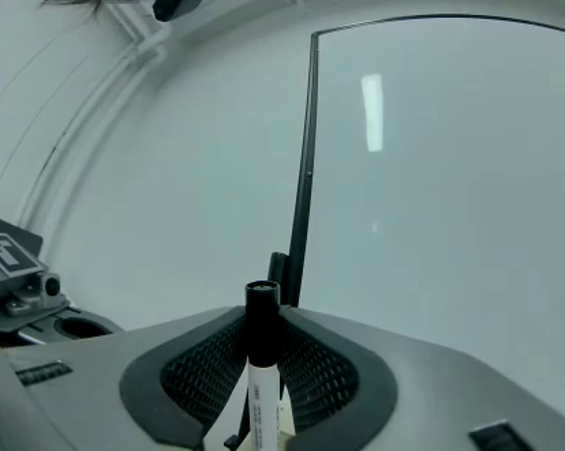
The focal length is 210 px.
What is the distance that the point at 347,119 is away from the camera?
27.9 centimetres

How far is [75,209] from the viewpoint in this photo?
3.147 feet

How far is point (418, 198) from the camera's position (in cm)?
21.5

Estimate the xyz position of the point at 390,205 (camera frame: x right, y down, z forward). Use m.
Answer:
(0.125, -0.022, 0.225)

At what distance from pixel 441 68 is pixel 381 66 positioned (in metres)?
0.10

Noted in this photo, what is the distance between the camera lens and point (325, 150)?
0.28 meters

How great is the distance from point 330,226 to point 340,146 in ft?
0.38

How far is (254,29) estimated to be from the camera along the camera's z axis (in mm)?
1187

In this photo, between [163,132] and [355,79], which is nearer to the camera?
[355,79]

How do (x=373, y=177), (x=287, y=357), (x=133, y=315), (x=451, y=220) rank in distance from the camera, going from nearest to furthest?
(x=287, y=357) < (x=451, y=220) < (x=373, y=177) < (x=133, y=315)

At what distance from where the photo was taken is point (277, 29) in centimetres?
105.7

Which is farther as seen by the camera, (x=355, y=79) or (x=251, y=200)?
(x=251, y=200)

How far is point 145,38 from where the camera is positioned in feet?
3.28

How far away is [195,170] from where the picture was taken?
2.664ft

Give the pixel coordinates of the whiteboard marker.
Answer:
(261, 399)

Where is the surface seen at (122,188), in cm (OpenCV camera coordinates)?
(-95.9, -20.3, 101.9)

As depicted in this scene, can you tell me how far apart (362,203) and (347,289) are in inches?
3.93

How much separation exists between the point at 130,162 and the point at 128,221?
47.3 centimetres
